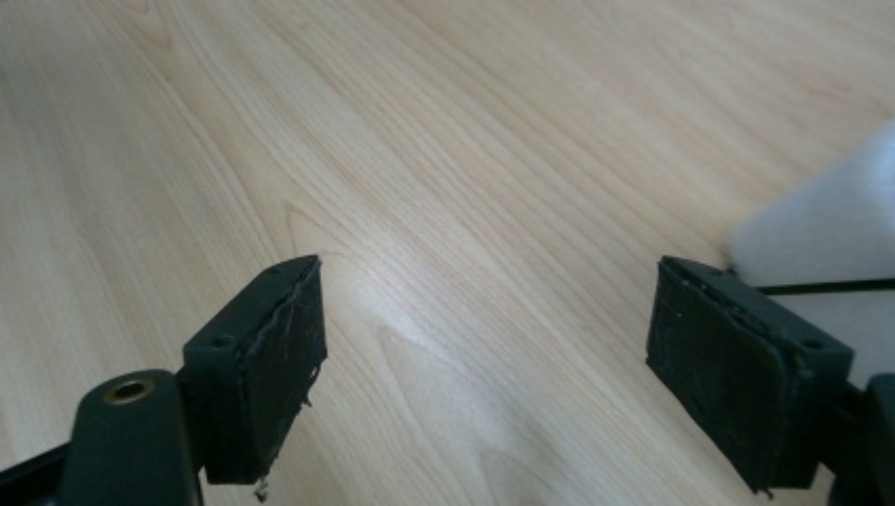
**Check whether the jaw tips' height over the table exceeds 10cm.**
No

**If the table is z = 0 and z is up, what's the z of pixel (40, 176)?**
About 0.0cm

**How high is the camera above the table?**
About 16.8cm

